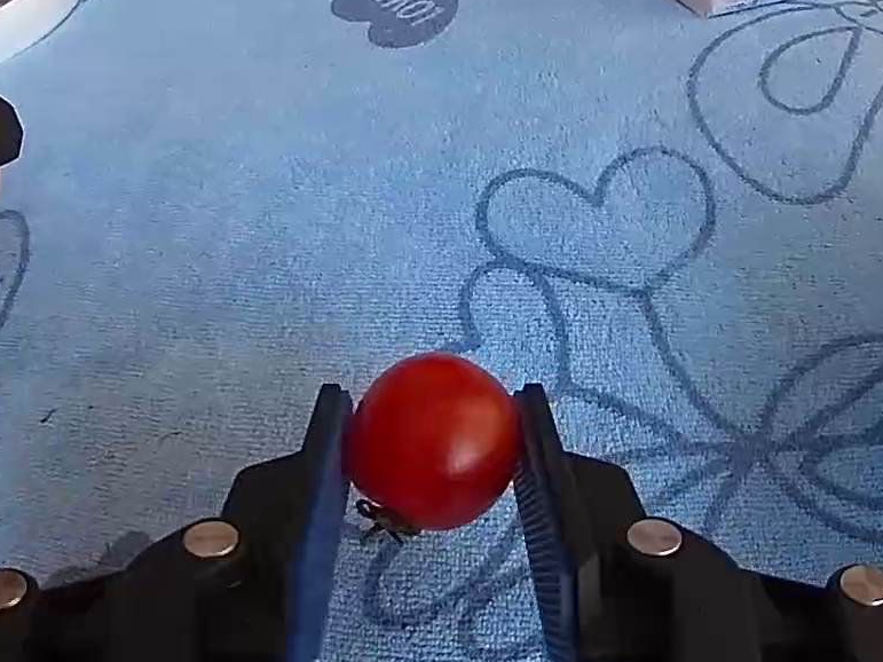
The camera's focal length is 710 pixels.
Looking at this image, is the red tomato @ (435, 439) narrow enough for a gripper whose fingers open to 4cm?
yes
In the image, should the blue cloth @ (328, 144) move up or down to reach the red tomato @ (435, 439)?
down
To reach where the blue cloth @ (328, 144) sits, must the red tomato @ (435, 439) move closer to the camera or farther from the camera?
farther
